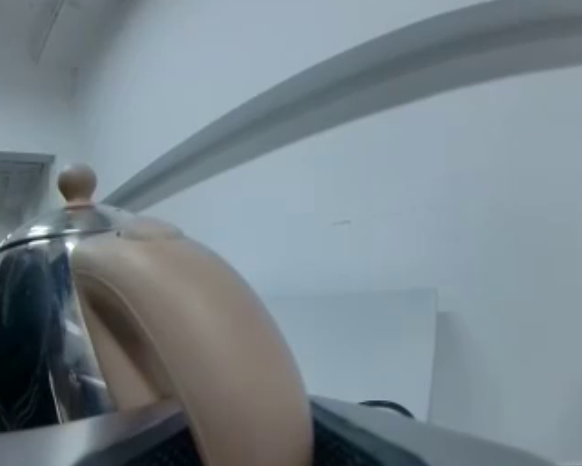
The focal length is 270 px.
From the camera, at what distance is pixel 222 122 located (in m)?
1.064

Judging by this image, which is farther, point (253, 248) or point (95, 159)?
point (95, 159)

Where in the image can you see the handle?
[219,335]

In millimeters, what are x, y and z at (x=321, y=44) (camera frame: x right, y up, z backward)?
(106, 597, -794)

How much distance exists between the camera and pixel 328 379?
13.22 inches

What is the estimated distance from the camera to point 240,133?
1148 mm

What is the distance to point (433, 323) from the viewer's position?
1.596 ft

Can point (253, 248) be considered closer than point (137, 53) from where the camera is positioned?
Yes

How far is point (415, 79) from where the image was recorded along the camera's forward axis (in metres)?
0.791

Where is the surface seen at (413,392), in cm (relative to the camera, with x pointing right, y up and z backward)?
(14.4, -17.8, -27.5)

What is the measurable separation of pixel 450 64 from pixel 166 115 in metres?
1.197

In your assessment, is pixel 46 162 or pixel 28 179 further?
pixel 28 179

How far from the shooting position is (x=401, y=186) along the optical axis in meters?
0.837

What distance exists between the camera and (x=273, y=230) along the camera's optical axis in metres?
1.092

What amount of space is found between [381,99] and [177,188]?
1.084 meters

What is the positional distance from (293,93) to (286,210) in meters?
0.430

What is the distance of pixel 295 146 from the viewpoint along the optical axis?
1.024 meters

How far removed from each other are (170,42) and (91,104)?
3.677 ft
